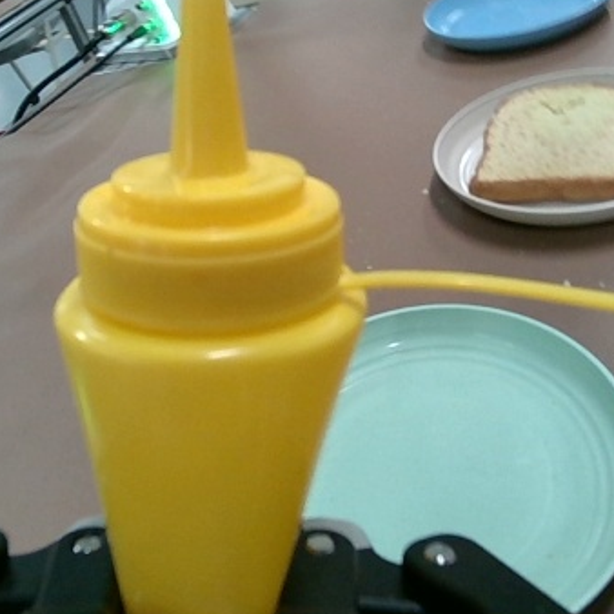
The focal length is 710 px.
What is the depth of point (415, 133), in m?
0.64
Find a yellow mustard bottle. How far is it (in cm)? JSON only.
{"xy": [209, 324], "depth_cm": 8.8}
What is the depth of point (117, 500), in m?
0.10
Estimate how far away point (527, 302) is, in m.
0.43
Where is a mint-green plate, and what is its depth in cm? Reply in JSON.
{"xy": [480, 425], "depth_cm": 36.1}
